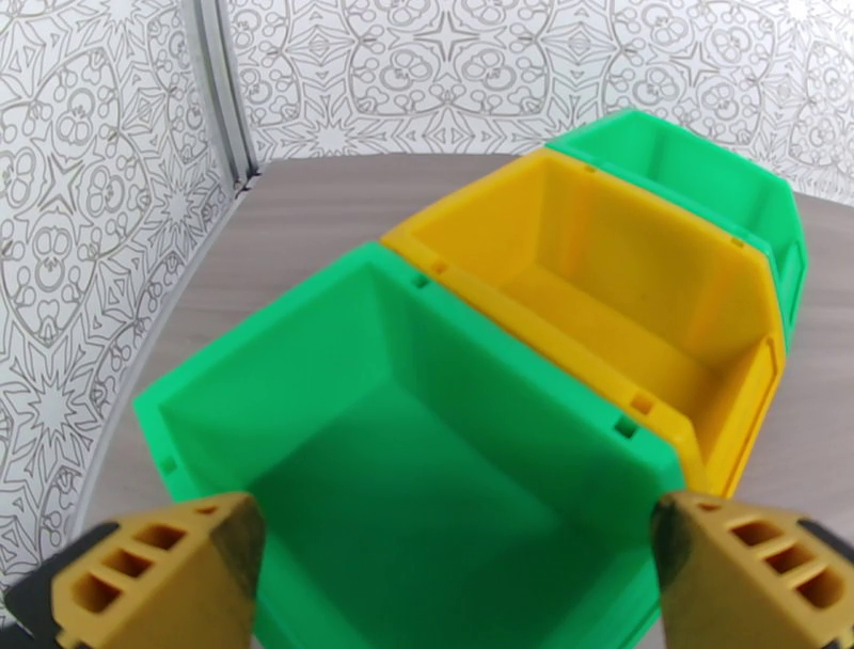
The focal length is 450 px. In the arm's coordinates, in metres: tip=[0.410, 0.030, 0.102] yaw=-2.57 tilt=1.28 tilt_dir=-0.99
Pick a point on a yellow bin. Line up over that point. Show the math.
Yellow bin: pixel (653, 305)
Where the gripper would land: (453, 590)
Offset right in the image ≈ 0.115 m
Offset up in the image ≈ 0.138 m
Image right, in the arm's axes = (cos(yaw), sin(yaw)) = (cos(-2.57), sin(-2.57)) = (-0.841, -0.541)
Image up, in the arm's axes = (-sin(yaw), cos(yaw)) = (0.541, -0.841)
Move = offset right * image right + offset up * image up = 0.115 * (-0.841, -0.541) + 0.138 * (0.541, -0.841) = (-0.022, -0.178) m
Target = tip + move = (0.410, 0.030) + (-0.022, -0.178) = (0.388, -0.148) m
Distance to move = sqrt((-0.022)^2 + (-0.178)^2) = 0.179 m
Lined up before the move (within 0.02 m)? 0.179 >= 0.02, so no
